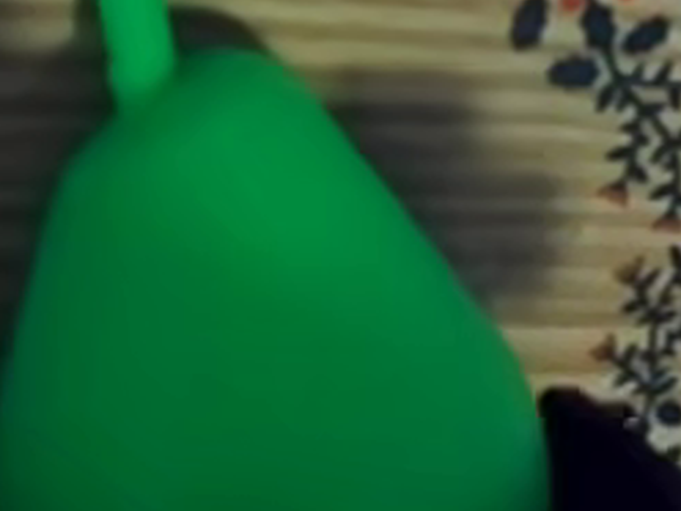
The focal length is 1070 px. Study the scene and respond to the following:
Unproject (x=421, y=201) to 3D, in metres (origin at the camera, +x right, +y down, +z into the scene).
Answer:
(0.012, -0.008, 0.153)

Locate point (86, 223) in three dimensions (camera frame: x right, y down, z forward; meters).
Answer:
(-0.027, -0.003, 0.112)

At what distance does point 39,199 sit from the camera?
136 millimetres

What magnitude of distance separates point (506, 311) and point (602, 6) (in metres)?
0.05

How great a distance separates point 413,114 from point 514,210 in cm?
2.4

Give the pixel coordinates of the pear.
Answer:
(254, 402)

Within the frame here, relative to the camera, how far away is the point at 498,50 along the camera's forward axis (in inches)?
5.79

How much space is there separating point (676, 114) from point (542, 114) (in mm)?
25

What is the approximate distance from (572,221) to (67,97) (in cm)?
7.9

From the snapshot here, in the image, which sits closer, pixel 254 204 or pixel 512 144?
pixel 254 204

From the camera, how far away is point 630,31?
0.15 metres

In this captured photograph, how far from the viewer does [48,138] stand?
133 mm

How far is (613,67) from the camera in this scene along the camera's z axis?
0.15 meters

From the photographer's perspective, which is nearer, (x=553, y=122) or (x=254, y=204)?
(x=254, y=204)

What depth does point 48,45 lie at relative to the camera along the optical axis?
0.419ft

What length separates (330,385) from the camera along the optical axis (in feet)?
0.33

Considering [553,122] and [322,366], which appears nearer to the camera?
[322,366]

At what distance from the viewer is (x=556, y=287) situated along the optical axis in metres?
0.17
